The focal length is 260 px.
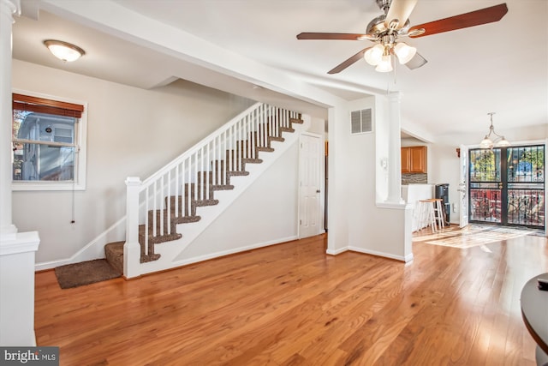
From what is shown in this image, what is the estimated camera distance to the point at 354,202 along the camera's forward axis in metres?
4.46

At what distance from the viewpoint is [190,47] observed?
2533 millimetres

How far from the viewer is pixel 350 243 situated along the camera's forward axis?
4.50 metres

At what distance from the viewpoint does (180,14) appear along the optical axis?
2223mm

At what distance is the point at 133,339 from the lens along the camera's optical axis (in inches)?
75.5

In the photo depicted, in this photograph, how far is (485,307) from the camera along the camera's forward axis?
244cm

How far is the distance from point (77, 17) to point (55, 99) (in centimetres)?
202

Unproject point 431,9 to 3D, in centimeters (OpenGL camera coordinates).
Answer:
(126, 139, -208)

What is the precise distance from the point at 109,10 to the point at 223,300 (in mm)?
2711

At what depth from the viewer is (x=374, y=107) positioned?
4.18 m

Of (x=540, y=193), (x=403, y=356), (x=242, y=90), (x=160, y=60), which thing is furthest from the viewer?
(x=540, y=193)

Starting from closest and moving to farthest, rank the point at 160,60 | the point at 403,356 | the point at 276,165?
1. the point at 403,356
2. the point at 160,60
3. the point at 276,165

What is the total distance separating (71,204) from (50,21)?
2269 mm

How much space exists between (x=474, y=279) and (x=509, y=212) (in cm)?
520

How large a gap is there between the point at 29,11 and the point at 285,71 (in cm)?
243

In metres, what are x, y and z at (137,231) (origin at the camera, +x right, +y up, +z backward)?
(-1.64, -0.59, -3.12)

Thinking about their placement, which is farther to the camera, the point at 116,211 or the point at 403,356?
the point at 116,211

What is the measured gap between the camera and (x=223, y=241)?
408cm

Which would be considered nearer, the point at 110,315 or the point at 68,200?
the point at 110,315

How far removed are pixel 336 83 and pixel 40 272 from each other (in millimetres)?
4641

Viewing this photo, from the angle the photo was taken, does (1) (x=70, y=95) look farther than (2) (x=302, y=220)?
No

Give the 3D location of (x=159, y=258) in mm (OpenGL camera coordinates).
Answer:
(-1468, -968, -3326)

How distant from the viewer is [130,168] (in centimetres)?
404
